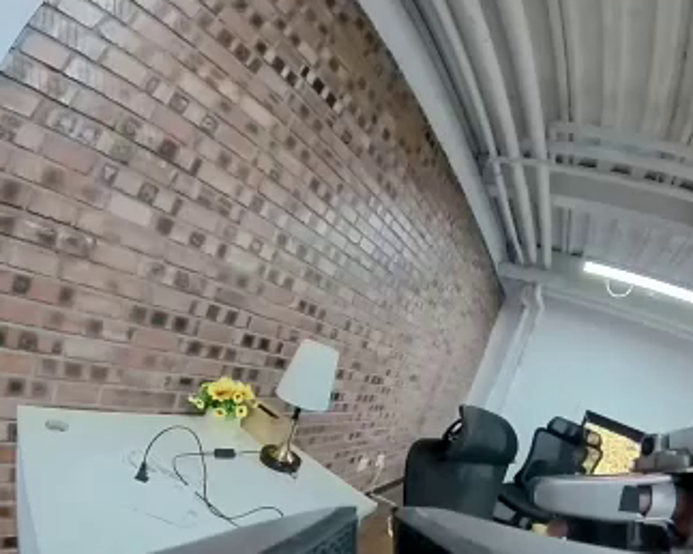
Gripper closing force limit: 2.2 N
[request] The lamp at column 307, row 385 is how far from the camera, in m? Just the number.
[reply] 0.84
[request] From this vantage point, how far off is the point at column 344, row 389, in m? Just the number.
[reply] 1.60
[request] Please estimate how far the lamp at column 307, row 385 lies from the point at column 451, row 400. Answer in m. Just the number.
[reply] 2.91
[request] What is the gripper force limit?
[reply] 2.2 N
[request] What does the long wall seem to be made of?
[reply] Brick
[request] Tell me which of the point at column 200, row 211 and the point at column 631, row 449 is more distant from the lens.
[reply] point at column 631, row 449
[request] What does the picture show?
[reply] A tilted view of an office-like room with a white table holding a lamp, yellow flowers and a black cable, beside a patterned wall and black chairs.
